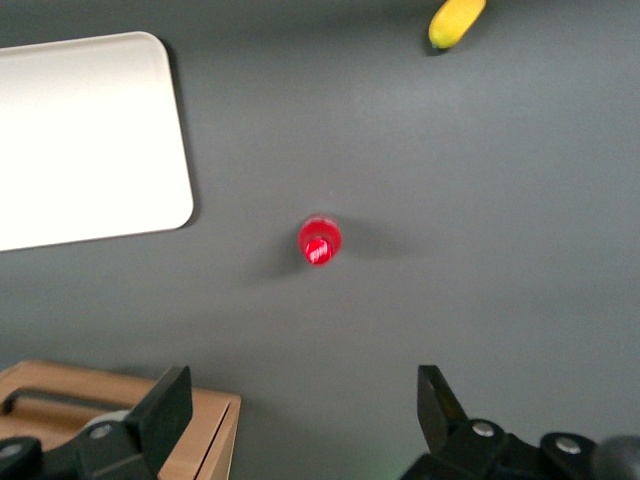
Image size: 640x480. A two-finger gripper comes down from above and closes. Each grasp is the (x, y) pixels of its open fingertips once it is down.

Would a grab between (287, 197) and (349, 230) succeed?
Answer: No

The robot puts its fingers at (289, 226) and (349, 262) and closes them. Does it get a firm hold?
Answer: Yes

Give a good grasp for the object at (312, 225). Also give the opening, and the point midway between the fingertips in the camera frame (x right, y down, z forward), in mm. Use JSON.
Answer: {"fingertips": [[294, 240], [341, 239]], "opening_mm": 49, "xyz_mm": [-7, -1, 406]}

